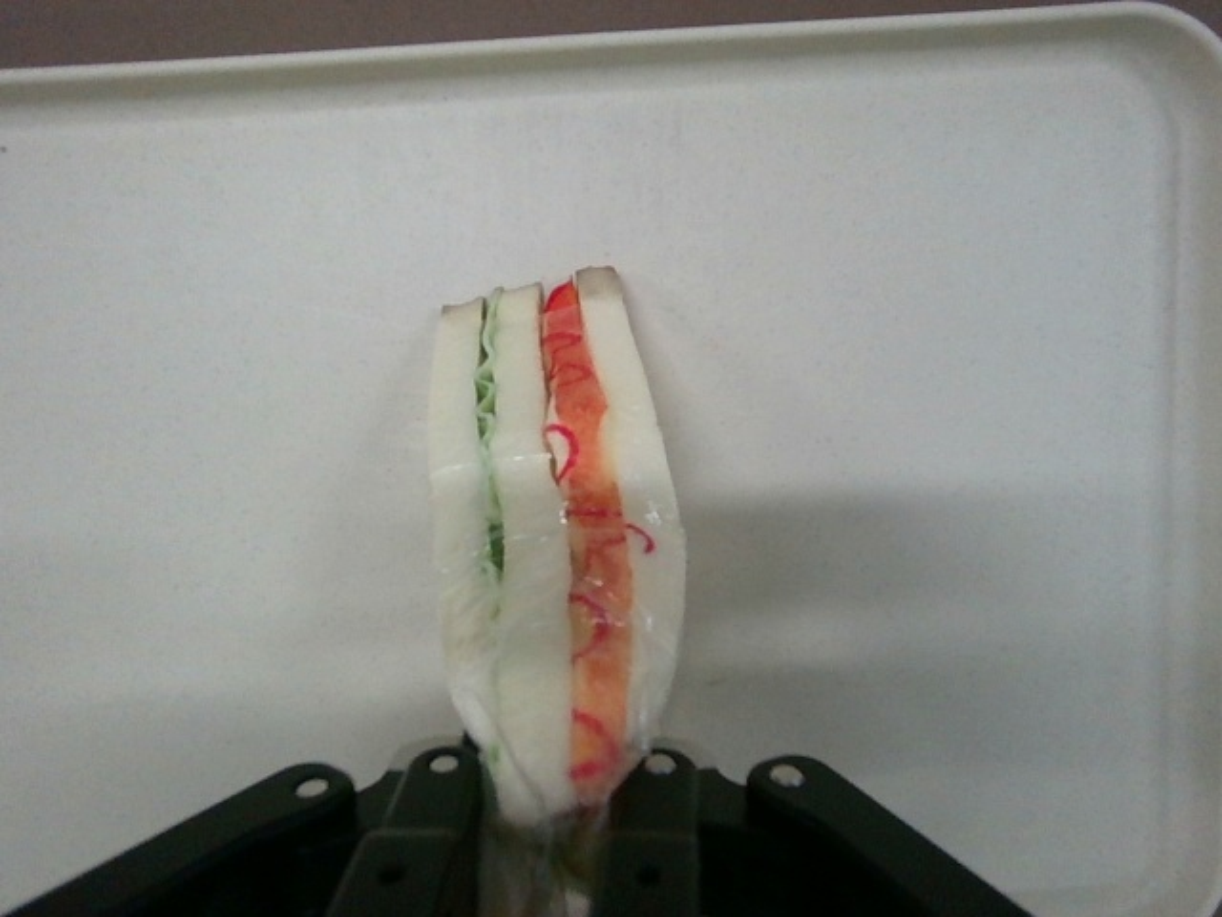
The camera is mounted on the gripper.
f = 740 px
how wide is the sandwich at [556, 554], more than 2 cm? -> yes
